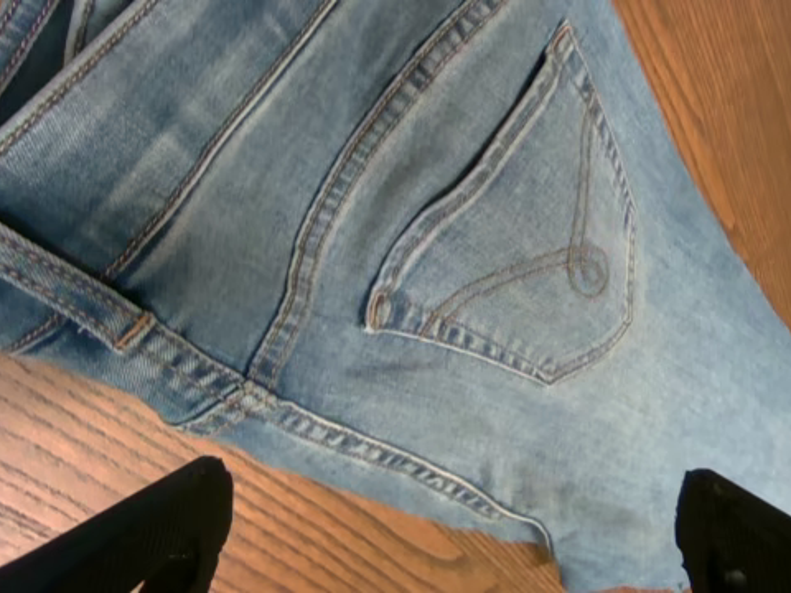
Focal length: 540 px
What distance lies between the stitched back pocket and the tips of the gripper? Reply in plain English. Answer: Measured from the fingertips, the stitched back pocket is 17.8cm away.
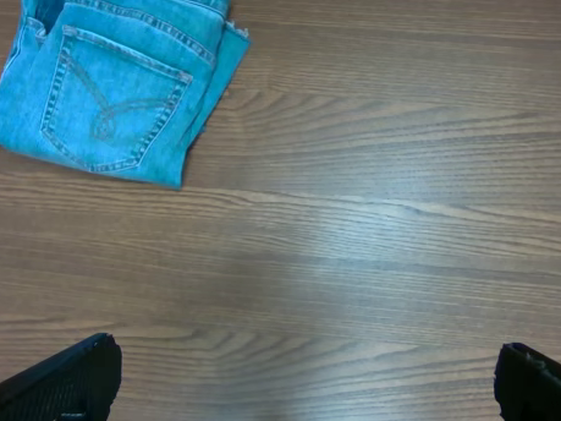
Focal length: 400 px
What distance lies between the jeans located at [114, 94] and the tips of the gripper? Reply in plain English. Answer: Measured from the fingertips, the jeans are 41.9cm away.
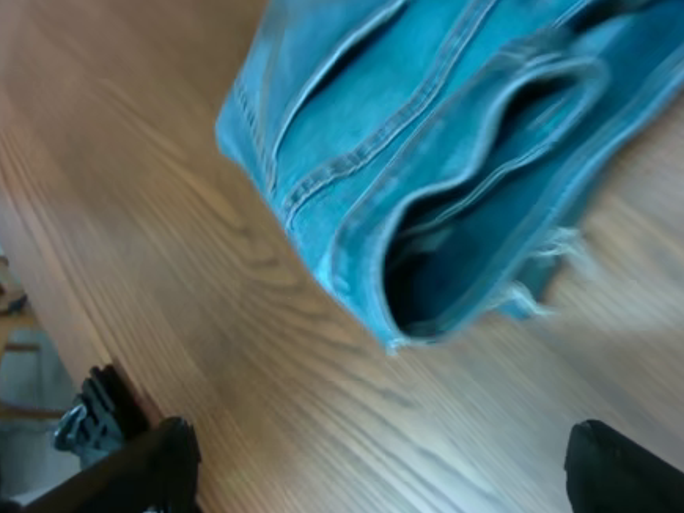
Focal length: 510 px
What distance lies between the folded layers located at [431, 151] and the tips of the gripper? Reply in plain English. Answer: Measured from the fingertips, the folded layers located at [431, 151] are 13.5cm away.
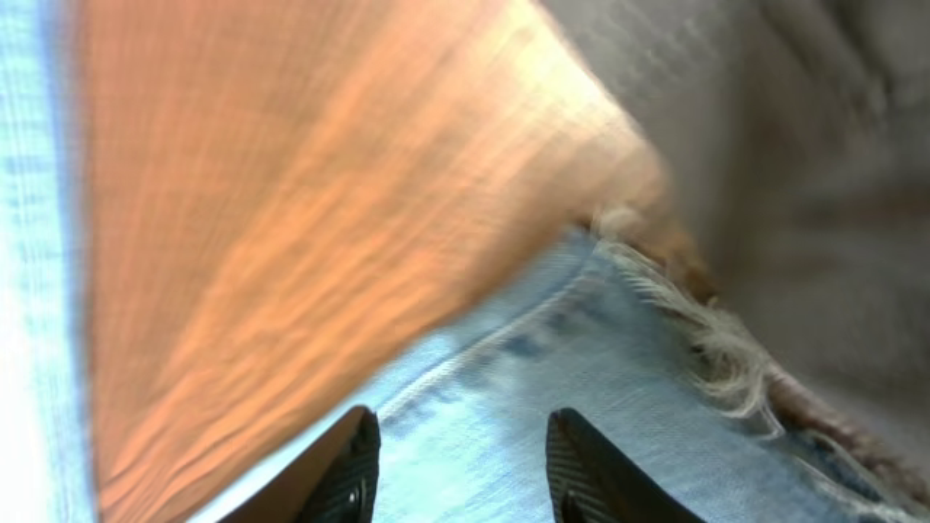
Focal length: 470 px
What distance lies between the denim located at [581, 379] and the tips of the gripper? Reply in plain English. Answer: Measured from the fingertips, the denim located at [581, 379] is 3.9cm away.
